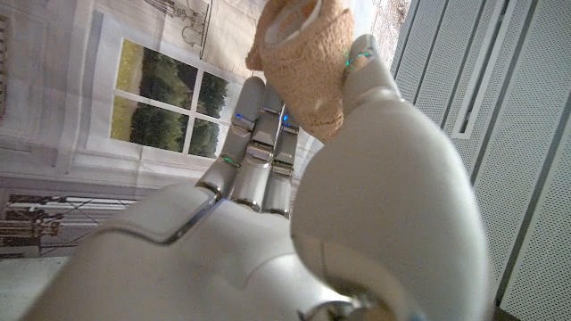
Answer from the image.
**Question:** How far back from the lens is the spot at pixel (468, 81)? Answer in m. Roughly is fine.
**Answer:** About 1.04 metres.

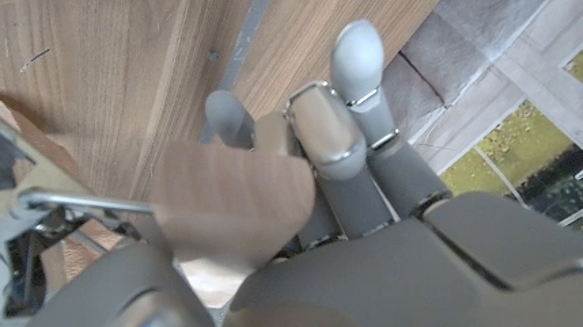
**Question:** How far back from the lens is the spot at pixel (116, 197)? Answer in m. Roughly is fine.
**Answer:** About 0.49 metres.

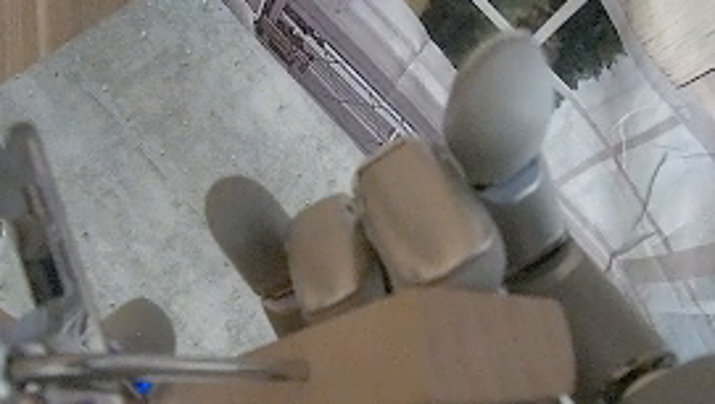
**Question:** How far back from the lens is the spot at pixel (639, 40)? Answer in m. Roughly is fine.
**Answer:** About 0.49 metres.

